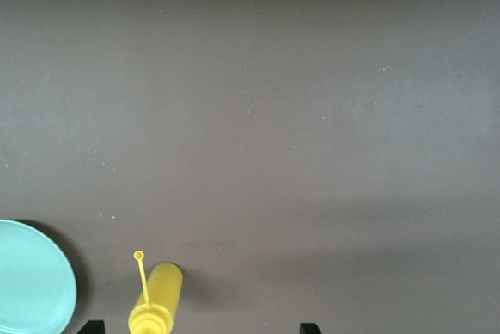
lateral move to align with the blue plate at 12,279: Left 30.4 cm.
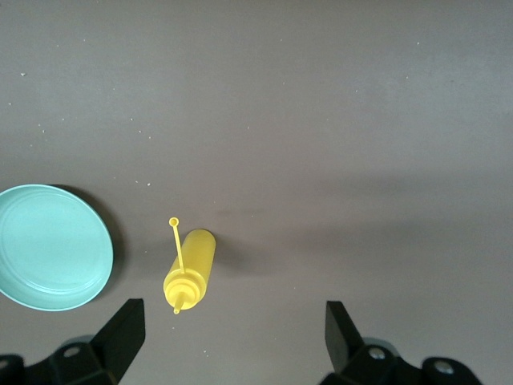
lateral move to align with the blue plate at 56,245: Left 29.6 cm.
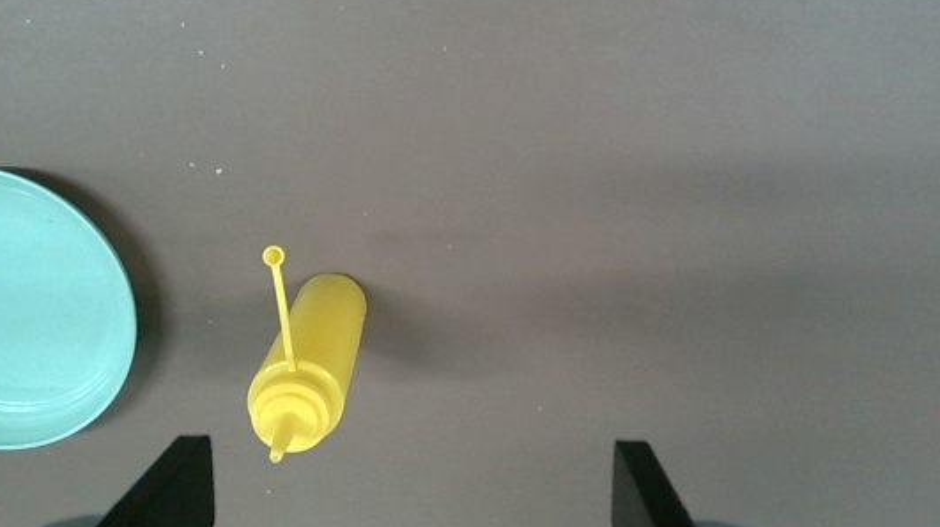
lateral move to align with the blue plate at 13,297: Left 29.5 cm.
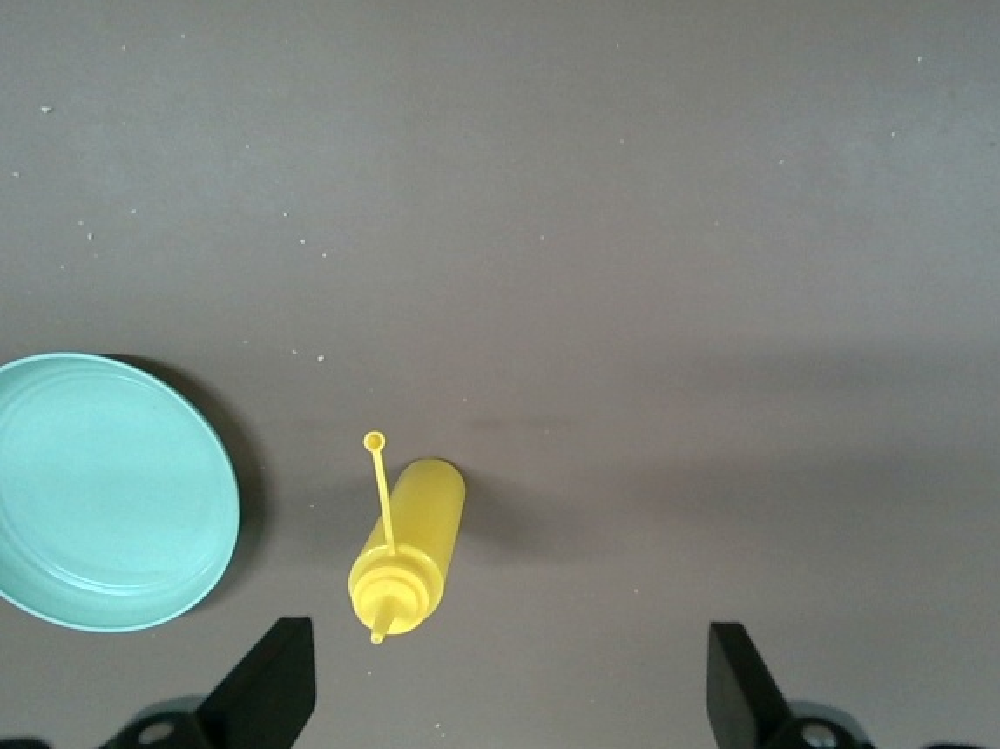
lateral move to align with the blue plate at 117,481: Left 29.6 cm.
